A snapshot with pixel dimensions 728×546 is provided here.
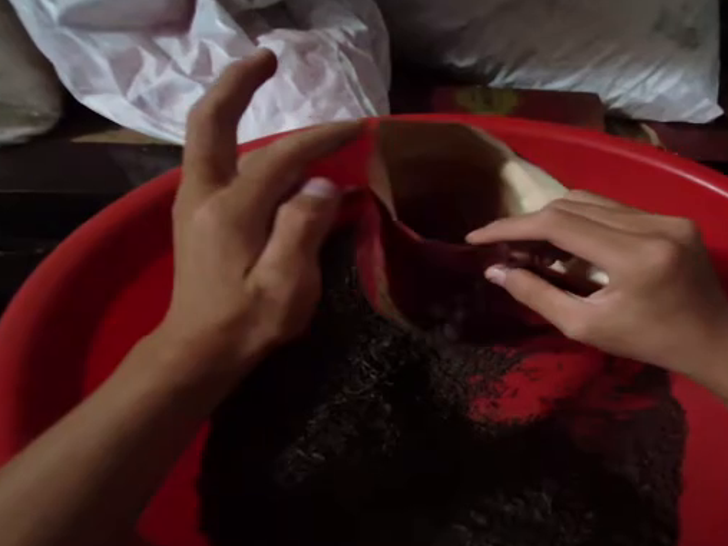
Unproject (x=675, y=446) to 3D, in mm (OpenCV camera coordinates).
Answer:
(313, 231, 381)

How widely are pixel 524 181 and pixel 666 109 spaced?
0.660m

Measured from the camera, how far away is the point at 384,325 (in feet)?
1.667

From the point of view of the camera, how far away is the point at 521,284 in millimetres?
214

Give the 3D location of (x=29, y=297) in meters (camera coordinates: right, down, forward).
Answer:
(-0.213, 0.025, 0.349)

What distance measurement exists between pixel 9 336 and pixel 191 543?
20.8cm

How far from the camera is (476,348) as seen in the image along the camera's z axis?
50.6 centimetres

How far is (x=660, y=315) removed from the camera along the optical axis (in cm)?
17.4

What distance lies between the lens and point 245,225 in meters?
0.197

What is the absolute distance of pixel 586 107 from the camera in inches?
27.17

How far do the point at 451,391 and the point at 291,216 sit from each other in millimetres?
352

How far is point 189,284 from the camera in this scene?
0.697ft

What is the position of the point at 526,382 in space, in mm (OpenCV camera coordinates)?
(180, 160, 466)

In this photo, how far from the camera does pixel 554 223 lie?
184 mm

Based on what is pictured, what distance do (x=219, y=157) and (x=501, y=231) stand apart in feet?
0.414

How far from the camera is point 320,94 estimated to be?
579 mm
